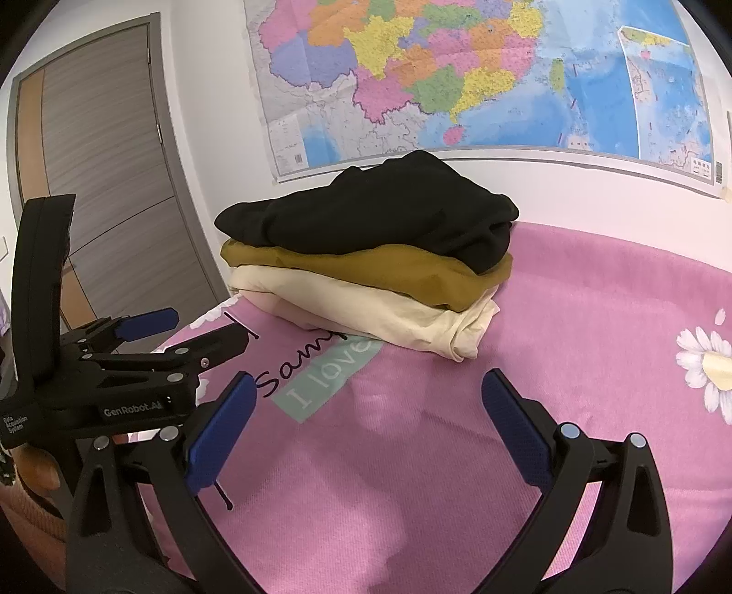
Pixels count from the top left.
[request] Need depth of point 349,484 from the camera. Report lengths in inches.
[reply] about 6.4 inches
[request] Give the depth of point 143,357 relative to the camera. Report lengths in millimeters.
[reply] about 118 millimeters
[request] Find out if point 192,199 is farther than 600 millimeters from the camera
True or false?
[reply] true
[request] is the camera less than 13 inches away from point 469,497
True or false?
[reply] true
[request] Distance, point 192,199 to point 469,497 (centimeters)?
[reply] about 130.1 centimeters
